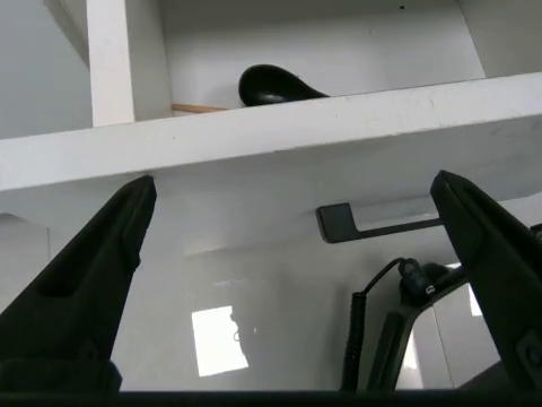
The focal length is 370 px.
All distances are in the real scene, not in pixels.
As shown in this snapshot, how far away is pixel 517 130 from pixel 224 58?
247mm

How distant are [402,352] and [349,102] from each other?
14.56 inches

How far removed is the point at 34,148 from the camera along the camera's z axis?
0.122m

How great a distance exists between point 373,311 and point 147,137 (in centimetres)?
51.1

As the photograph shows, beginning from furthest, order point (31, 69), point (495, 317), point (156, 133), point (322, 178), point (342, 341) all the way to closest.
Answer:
point (342, 341) → point (31, 69) → point (322, 178) → point (156, 133) → point (495, 317)

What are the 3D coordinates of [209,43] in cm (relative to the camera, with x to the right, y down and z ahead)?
(-5.5, -14.1, 33.2)

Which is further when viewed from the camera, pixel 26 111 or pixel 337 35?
pixel 337 35

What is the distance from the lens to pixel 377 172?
0.173 meters

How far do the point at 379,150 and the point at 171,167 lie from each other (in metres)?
0.079

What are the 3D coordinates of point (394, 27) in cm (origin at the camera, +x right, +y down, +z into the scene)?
(11.4, -16.2, 34.6)

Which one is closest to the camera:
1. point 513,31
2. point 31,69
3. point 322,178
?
point 322,178

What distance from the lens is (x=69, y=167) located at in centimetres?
12.2

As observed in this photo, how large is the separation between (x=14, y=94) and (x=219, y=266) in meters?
0.406

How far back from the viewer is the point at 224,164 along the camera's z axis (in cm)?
13.1

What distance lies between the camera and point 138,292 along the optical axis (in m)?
0.595

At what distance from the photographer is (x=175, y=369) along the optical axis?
56.6 cm

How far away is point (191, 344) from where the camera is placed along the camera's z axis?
0.577 meters

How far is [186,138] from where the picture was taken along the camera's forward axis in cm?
12.5

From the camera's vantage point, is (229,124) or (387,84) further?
(387,84)

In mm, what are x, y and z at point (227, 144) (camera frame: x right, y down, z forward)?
(-15, -20, 126)

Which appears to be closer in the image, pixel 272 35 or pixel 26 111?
pixel 26 111

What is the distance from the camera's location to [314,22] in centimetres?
34.1

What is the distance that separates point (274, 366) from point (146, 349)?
0.661ft
